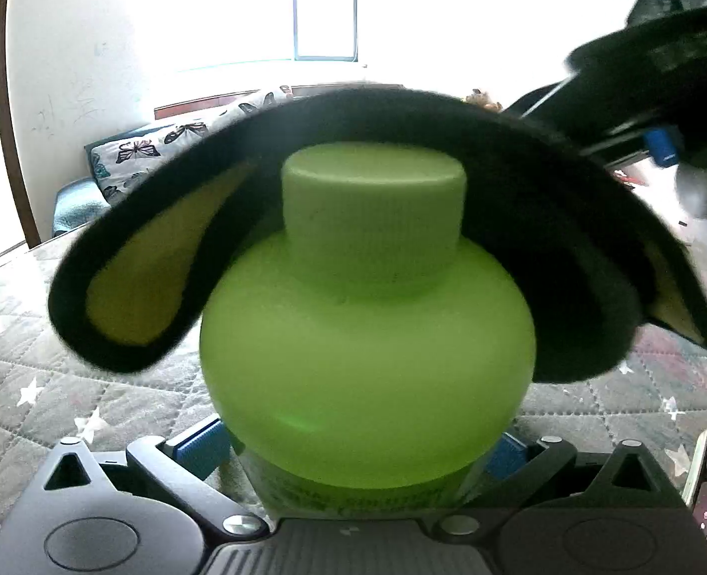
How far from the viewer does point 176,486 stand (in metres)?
0.07

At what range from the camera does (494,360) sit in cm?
6.2

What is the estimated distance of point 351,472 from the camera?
6.0 centimetres

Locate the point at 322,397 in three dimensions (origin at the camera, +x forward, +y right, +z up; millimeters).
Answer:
(59, -5, -18)

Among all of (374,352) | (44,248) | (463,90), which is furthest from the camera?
(463,90)

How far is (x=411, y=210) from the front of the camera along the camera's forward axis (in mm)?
55

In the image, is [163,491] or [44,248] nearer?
[163,491]

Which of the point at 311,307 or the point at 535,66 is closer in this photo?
the point at 311,307

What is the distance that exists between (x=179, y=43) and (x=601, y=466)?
3.16 m

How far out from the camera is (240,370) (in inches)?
2.55

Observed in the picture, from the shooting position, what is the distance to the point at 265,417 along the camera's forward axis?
2.47 inches

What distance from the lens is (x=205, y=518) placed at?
0.06 metres

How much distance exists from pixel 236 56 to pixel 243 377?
323.4 cm

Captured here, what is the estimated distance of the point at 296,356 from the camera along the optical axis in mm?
61

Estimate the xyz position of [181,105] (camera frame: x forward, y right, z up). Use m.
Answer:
(2.013, -1.078, 1.190)

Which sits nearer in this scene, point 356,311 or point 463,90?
point 356,311

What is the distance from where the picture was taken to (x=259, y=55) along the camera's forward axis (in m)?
2.63

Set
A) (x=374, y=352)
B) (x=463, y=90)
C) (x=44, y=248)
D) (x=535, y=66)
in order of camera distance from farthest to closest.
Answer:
1. (x=463, y=90)
2. (x=535, y=66)
3. (x=44, y=248)
4. (x=374, y=352)

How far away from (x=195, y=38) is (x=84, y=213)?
2.15 m

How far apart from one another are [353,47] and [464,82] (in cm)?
126.6

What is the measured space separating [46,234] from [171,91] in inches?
55.01

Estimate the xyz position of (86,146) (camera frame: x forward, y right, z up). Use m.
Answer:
(1.448, -1.333, 0.760)

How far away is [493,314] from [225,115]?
204.9cm
